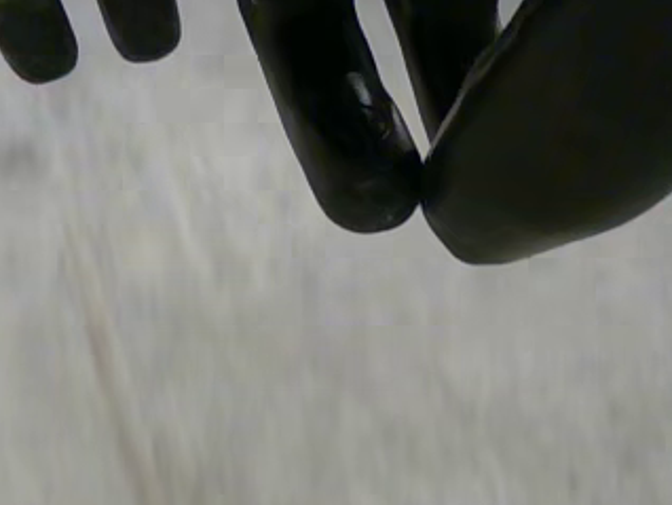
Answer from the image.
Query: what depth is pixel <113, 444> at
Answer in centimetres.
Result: 65.5
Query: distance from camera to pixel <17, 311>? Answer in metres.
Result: 0.708
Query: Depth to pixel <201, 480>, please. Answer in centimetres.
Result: 65.6
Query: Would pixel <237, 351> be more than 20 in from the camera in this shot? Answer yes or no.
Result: yes
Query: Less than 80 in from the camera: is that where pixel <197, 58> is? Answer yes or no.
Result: yes
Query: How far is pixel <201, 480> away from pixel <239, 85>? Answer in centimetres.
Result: 48.6
